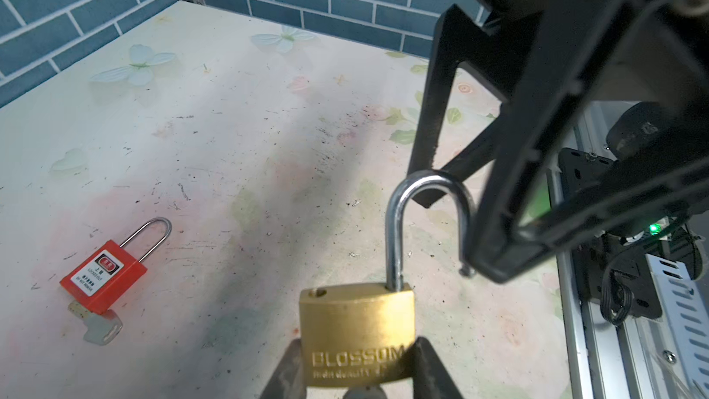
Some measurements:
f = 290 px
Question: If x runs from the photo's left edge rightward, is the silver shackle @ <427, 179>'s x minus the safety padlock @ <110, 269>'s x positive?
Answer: yes

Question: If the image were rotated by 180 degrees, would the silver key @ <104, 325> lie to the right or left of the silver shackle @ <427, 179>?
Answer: right

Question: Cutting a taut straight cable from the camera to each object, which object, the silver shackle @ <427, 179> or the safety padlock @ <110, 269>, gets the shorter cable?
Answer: the silver shackle

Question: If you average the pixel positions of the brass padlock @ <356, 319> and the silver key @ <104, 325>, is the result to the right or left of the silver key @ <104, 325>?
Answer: right

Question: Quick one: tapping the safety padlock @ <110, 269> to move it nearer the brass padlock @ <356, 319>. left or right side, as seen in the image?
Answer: left

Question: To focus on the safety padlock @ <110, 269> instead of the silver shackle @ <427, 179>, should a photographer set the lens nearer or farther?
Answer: farther

